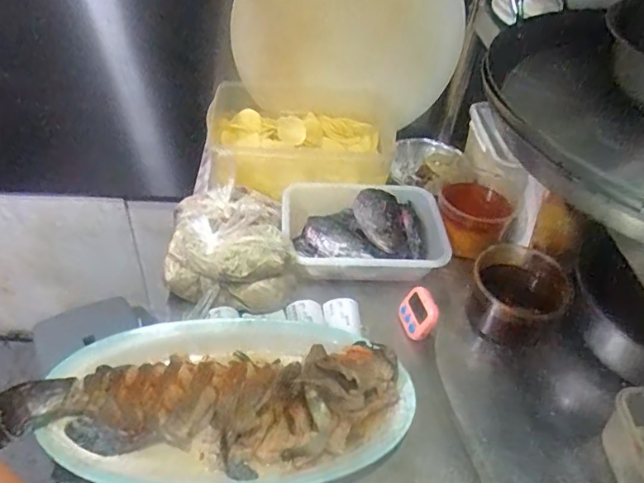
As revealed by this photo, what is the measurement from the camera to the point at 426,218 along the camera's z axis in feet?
2.789

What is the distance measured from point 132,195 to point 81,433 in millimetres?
816

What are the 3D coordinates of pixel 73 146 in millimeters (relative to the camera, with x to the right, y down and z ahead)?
(-606, -231, 1292)

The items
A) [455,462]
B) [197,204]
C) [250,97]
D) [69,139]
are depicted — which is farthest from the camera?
[69,139]

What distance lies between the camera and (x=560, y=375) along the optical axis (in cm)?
70.5

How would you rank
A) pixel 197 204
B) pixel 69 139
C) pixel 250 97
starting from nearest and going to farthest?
pixel 197 204 < pixel 250 97 < pixel 69 139

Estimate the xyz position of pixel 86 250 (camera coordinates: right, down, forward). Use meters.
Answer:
(-0.602, 0.022, 1.356)

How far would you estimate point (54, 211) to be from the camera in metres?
1.307

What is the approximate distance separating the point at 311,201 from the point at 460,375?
367 millimetres

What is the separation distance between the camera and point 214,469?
575 mm

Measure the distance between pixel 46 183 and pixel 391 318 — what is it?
95.2 cm

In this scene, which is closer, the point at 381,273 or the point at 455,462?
the point at 455,462

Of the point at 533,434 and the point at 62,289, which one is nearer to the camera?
the point at 533,434

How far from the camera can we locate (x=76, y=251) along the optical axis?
136.0 centimetres

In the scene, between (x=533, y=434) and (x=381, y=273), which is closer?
(x=533, y=434)

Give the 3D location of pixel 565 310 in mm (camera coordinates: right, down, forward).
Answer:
(327, 93, 705)

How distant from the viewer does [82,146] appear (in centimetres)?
129.5

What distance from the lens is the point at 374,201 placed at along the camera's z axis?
0.821 m

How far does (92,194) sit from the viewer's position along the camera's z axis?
128.9cm

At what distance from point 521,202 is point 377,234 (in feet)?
0.814

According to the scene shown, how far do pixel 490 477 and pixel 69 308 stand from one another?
1.194 meters

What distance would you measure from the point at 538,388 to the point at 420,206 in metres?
0.326

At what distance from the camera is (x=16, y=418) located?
54.4 centimetres
